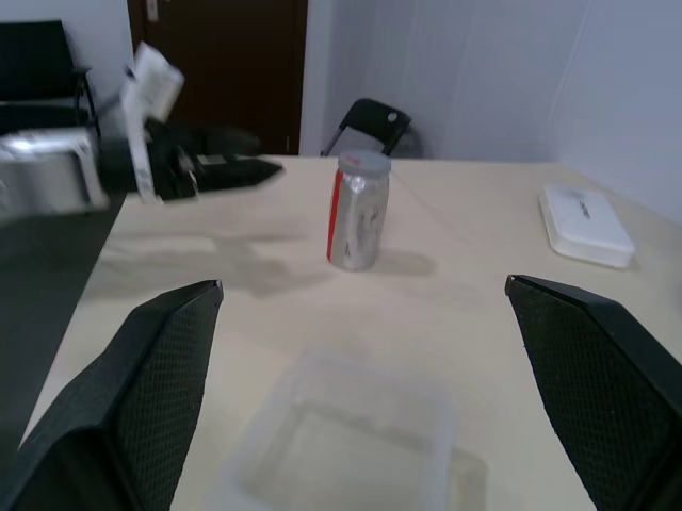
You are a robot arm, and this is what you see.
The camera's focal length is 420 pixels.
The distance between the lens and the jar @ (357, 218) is forty centimetres.
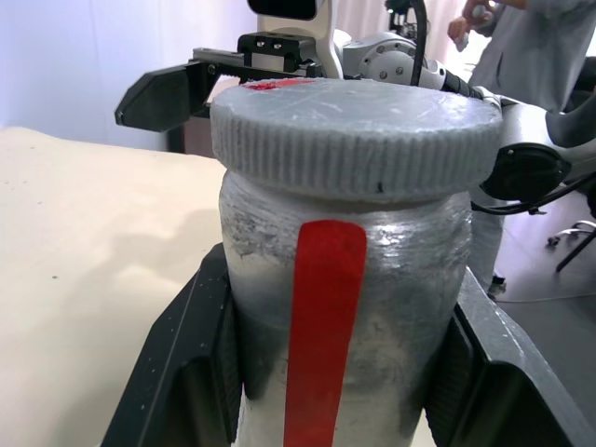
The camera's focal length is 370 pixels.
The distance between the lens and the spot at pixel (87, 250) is thirty-nine centimetres.
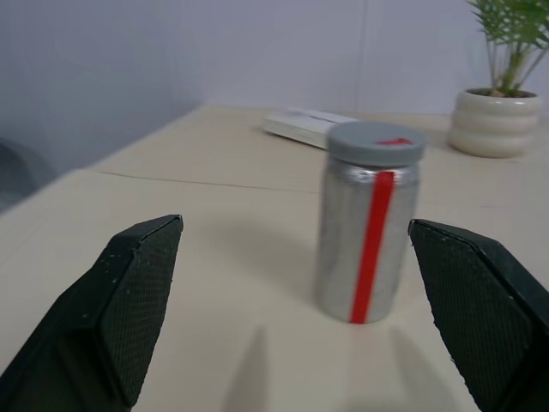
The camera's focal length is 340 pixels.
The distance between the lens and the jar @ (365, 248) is nineteen centimetres.
